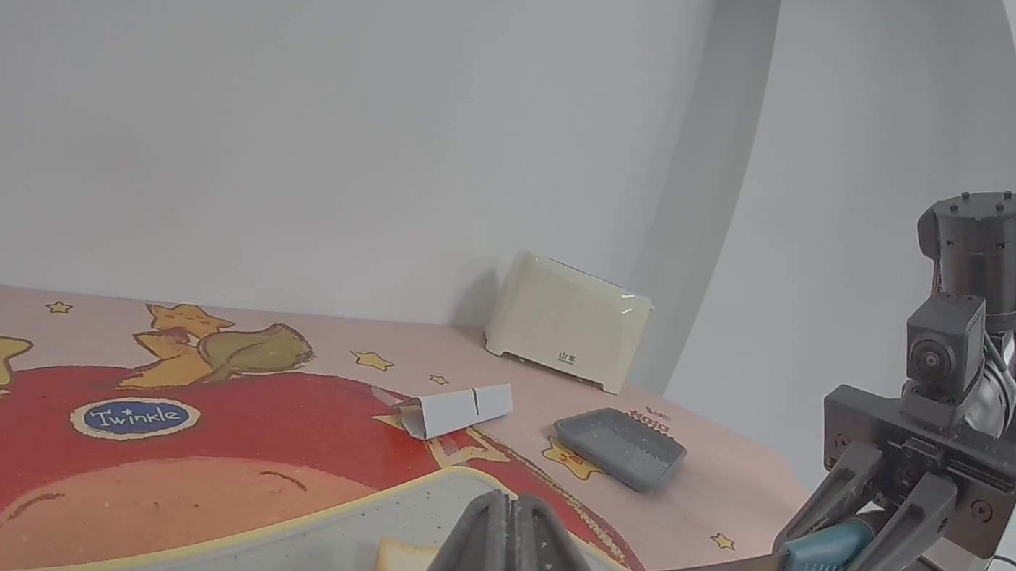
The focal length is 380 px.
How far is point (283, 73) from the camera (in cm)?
28.1
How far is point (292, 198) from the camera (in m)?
0.34
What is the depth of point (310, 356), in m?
0.30
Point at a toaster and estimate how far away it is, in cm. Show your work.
Pixel: (557, 317)
Endpoints: (498, 297), (636, 347)
Apparent size = √((636 − 498)² + (347 − 297)²) = 147 px
Physical size ≈ 23.4 cm
Distance from the camera = focal length × physical size ÷ apparent size = 380 × 23.4 ÷ 147 = 60.5 cm
